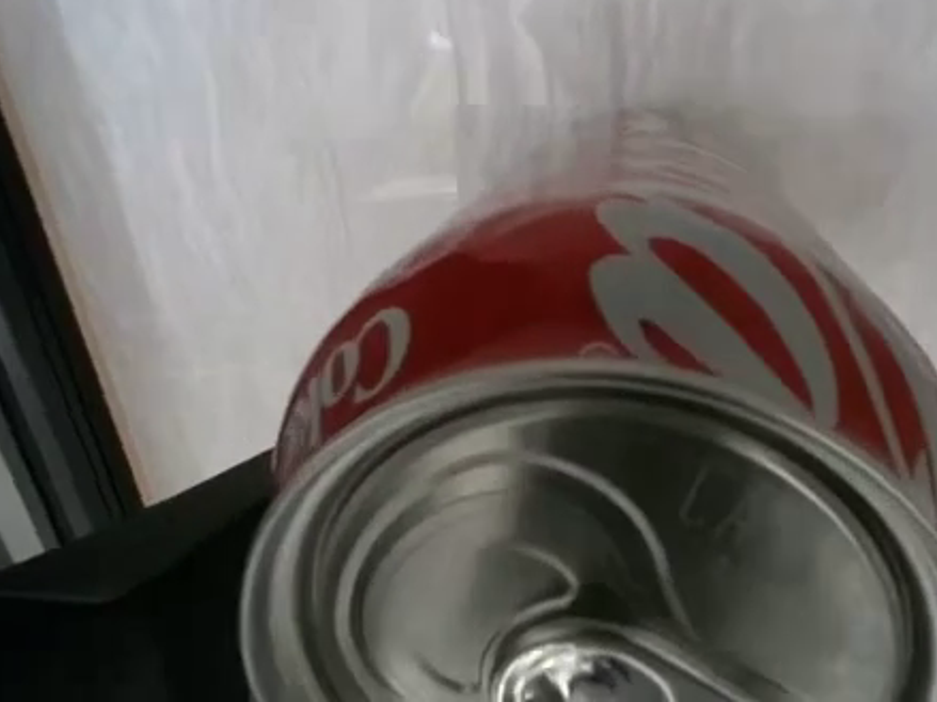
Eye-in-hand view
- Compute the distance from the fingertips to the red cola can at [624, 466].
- 0.050 m
